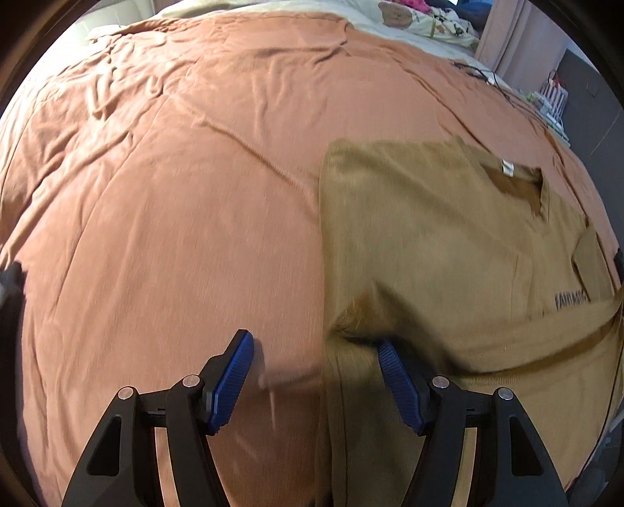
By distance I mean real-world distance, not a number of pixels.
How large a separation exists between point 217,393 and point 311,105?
0.271 m

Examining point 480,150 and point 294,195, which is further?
point 480,150

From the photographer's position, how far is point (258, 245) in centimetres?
14.2

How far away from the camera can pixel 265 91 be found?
228 mm

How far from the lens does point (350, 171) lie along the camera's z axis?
16.3cm

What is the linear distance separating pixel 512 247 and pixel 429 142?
0.435 ft

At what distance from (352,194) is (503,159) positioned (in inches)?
10.40

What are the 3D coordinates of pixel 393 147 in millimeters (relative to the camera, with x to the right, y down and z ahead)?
(71, -109, 186)

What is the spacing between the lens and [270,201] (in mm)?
158

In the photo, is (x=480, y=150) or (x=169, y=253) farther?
(x=480, y=150)

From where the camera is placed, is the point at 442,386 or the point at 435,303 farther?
the point at 435,303

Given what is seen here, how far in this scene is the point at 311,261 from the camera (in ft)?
0.459

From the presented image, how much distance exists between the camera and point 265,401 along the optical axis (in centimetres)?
10.4

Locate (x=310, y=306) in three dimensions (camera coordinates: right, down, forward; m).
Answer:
(-0.002, 0.020, 0.128)

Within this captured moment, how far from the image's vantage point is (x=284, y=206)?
0.156 meters

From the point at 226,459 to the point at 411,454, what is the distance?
98mm

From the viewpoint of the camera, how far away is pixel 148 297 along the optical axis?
0.120 metres
